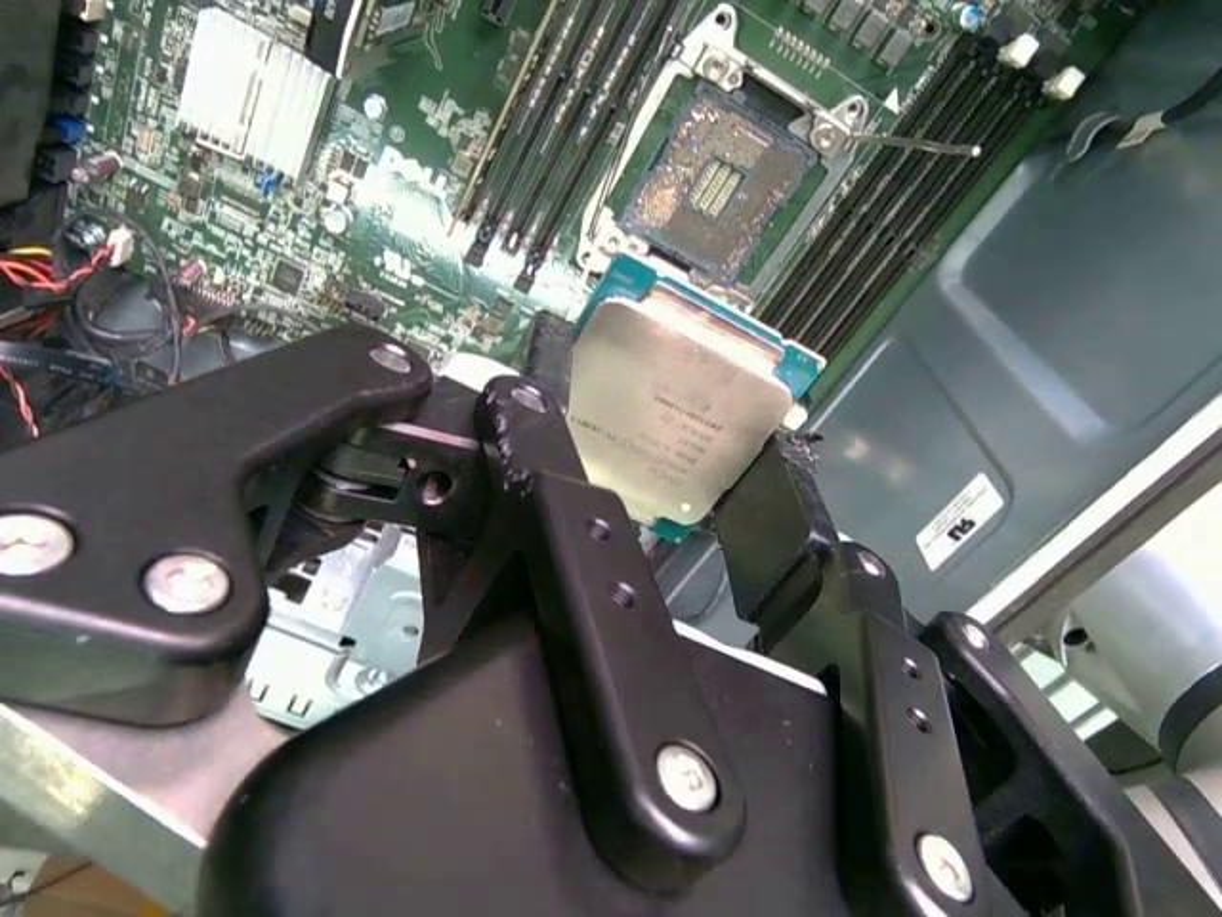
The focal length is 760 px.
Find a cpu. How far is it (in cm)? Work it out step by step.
Location: (676, 409)
Opposite edges: (572, 349), (756, 454)
Apparent size = √((756 - 572)² + (454 - 349)²) = 212 px
Real size ≈ 4.3 cm
Distance from the camera = focal length · real size / apparent size = 760 · 4.3 / 212 = 15.4 cm
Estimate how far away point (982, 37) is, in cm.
24.3
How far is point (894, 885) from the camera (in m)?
0.064
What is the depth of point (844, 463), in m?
0.295
